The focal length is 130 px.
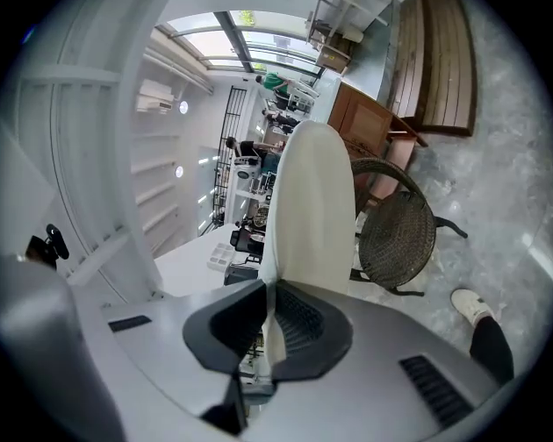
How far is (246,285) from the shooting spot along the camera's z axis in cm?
9.1

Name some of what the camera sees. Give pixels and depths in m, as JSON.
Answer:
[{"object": "chair", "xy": [396, 227], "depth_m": 0.455}, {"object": "cushion", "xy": [311, 206], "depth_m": 0.118}]

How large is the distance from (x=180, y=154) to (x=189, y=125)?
4.671ft

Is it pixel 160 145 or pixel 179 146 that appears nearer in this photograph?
pixel 160 145

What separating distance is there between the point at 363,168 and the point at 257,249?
2539 millimetres

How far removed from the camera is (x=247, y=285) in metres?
0.091

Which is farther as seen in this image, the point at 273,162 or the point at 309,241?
the point at 273,162

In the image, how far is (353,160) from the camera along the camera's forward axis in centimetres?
50.1

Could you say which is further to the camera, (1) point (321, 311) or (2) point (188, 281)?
(2) point (188, 281)

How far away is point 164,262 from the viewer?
306.5cm

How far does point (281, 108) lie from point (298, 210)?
6.320m

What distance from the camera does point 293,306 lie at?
82 mm

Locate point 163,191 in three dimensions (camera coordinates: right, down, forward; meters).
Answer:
(-4.613, -1.180, 4.373)

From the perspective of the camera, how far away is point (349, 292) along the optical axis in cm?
107.2

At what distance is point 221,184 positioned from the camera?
711.0cm

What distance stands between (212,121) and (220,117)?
43.9 centimetres

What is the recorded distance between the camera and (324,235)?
123 millimetres

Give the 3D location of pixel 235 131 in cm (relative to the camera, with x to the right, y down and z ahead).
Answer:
(-197.6, -431.2, 552.3)
